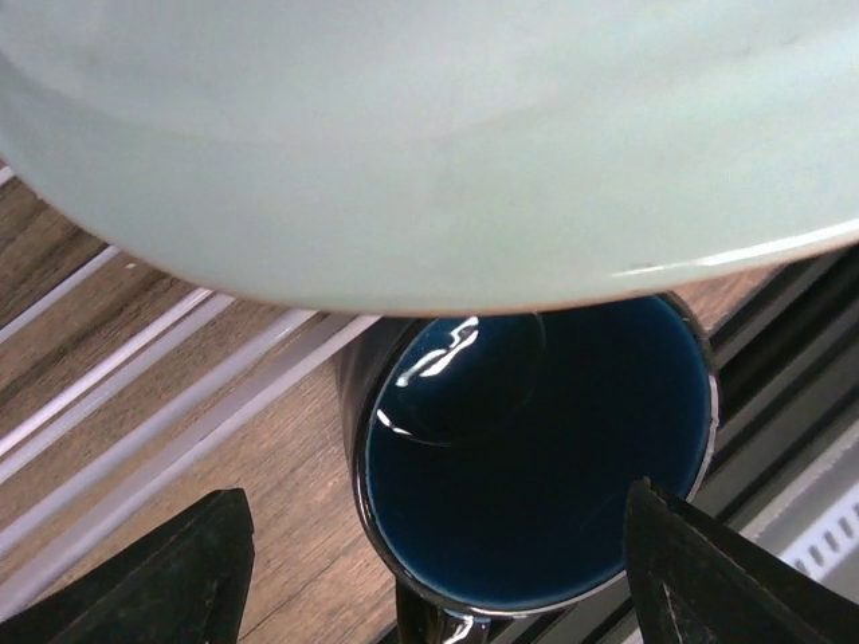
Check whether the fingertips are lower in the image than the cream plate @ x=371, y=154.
Yes.
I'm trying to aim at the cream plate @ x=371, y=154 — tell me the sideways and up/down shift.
Move 6 mm left and 66 mm up.
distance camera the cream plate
I'd say 48 mm.
